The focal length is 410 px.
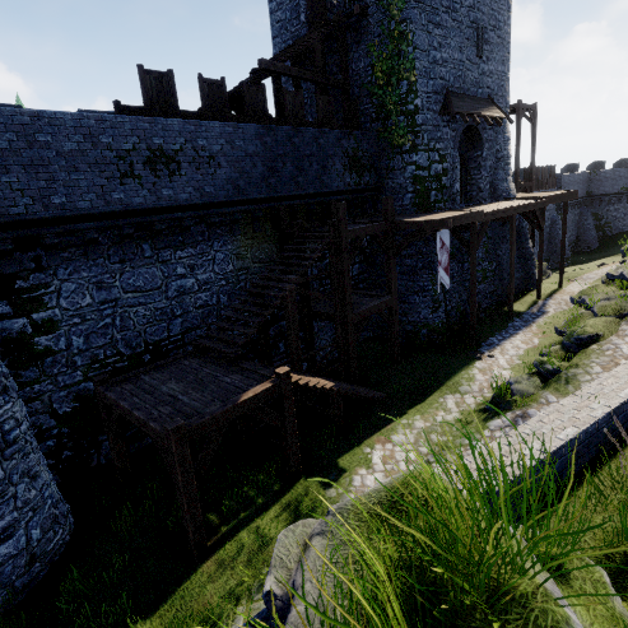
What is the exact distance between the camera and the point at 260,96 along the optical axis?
15.5 m

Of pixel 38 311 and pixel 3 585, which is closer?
pixel 3 585

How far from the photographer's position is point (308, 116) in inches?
897

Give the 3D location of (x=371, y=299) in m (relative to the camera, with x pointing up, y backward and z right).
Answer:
(0.61, -16.99, 2.38)

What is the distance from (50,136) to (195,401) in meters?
7.54

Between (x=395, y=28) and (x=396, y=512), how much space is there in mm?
20426

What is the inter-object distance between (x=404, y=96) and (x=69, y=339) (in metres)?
16.7

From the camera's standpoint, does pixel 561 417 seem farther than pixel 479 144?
No

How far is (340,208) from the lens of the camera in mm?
13684

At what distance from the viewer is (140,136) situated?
11.6 metres

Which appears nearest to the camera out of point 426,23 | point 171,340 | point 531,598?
point 531,598

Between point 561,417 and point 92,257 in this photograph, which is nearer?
point 561,417

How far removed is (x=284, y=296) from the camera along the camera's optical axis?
1279 cm

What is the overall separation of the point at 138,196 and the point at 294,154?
22.1 ft

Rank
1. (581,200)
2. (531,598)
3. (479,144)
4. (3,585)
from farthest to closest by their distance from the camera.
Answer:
(581,200) > (479,144) > (3,585) > (531,598)

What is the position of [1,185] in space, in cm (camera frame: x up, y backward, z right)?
(304, -943, -736)

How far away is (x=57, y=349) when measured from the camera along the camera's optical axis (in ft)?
37.0

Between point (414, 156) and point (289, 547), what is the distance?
18.6m

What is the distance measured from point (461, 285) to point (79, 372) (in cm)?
1755

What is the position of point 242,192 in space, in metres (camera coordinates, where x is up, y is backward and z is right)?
(4.35, -14.39, -2.56)

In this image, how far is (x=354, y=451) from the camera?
1201 cm

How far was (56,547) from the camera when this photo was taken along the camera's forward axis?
9354 millimetres

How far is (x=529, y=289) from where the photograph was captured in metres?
26.1
